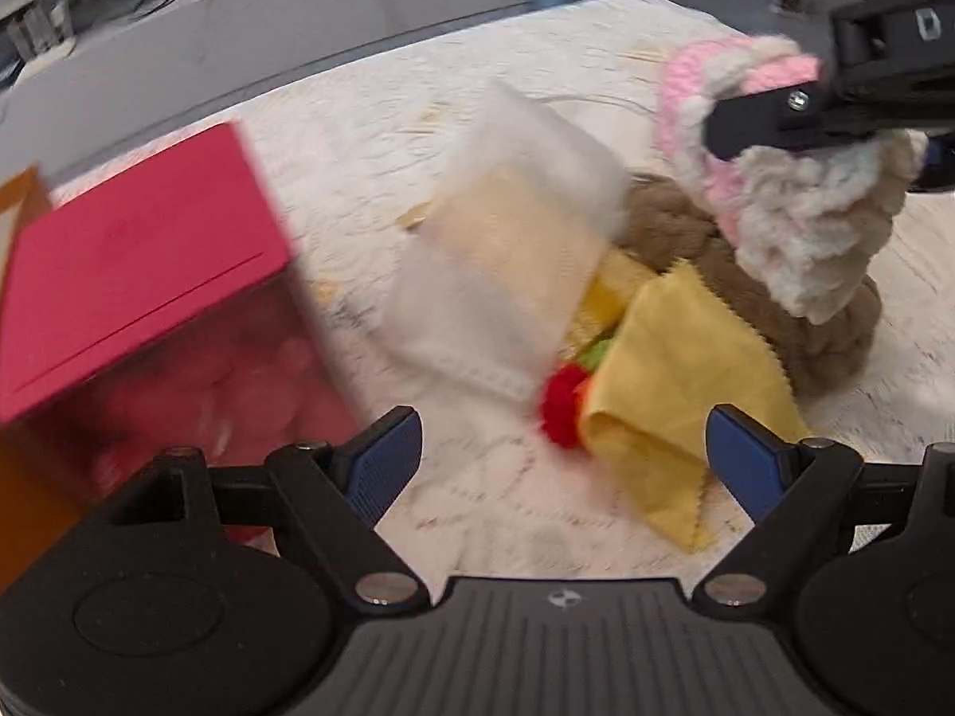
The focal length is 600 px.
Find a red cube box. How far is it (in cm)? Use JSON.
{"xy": [155, 314], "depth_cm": 14.5}
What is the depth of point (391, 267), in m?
0.32
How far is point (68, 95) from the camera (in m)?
1.13
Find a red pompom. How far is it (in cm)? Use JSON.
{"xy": [558, 412], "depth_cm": 23.2}
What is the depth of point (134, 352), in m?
0.14
